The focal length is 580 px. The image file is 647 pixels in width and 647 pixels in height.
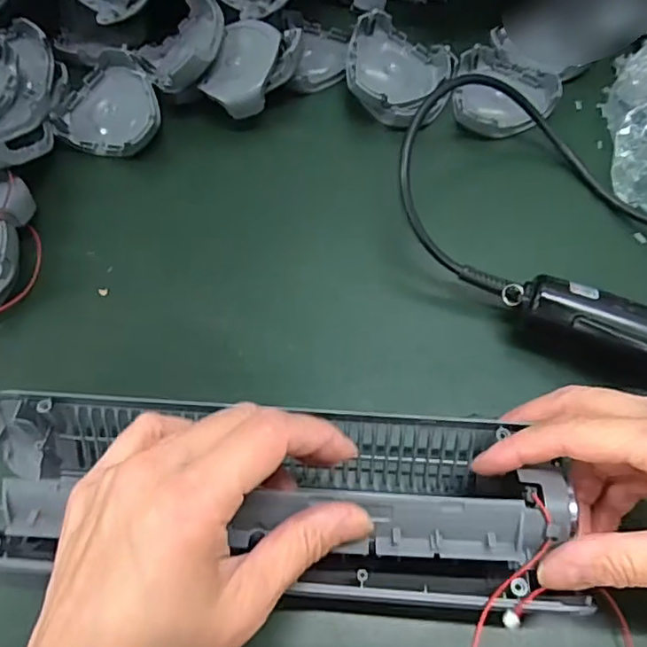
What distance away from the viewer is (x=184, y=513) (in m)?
0.192

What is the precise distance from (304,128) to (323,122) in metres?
0.016

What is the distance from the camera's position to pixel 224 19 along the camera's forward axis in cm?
44.5

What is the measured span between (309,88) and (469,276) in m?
0.213

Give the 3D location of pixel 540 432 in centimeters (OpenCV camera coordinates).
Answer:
(9.9, 4.9, 26.4)

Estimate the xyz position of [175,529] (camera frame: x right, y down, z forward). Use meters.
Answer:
(-0.048, 0.068, 0.190)

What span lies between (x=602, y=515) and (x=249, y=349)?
8.66 inches

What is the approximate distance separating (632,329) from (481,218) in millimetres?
164

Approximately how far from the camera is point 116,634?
18.7 cm

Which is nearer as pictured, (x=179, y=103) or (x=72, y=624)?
(x=72, y=624)

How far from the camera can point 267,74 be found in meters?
0.435

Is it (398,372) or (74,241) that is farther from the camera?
(74,241)

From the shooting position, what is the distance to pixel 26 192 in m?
0.396

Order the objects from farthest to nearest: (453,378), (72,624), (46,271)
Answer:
(46,271) > (453,378) > (72,624)

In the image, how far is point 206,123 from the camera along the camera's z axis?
462 mm

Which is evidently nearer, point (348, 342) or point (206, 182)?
point (348, 342)

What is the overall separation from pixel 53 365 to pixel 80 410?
6.6cm

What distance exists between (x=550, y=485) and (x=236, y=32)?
1.296 ft

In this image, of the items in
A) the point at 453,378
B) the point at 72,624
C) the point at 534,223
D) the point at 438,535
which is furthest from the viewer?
the point at 534,223

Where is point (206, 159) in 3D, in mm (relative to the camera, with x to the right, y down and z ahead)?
(-92, -128, 455)

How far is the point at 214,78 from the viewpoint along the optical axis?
1.432ft

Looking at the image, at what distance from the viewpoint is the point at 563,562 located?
247mm

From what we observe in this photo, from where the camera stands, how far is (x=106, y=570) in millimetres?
195
